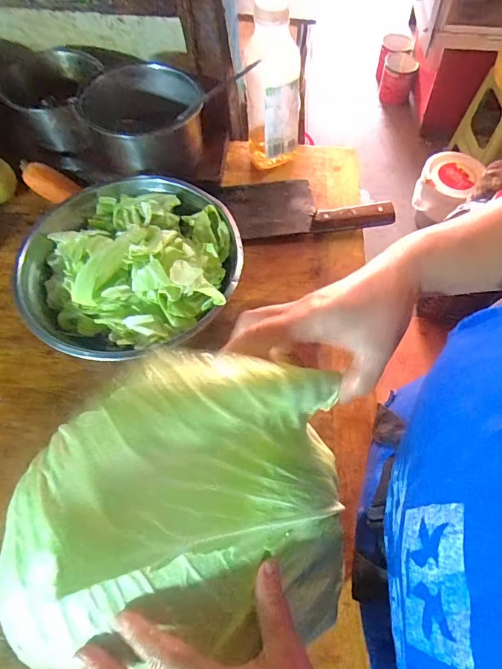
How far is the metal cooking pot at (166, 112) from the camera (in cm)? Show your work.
Endpoints: (88, 164), (259, 61)
Actual span ≈ 27.2 cm
Apparent span = √((259 - 88)² + (164 - 61)²) = 200 px
Focal length ≈ 420 px
Distance from the camera = focal length × actual span / apparent span = 420 × 27.2 / 200 = 57.1 cm
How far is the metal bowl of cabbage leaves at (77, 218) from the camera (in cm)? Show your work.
Endpoints: (14, 268), (242, 268)
Actual span ≈ 26.5 cm
Apparent span = 242 - 14 = 228 px
Distance from the camera = focal length × actual span / apparent span = 420 × 26.5 / 228 = 48.8 cm
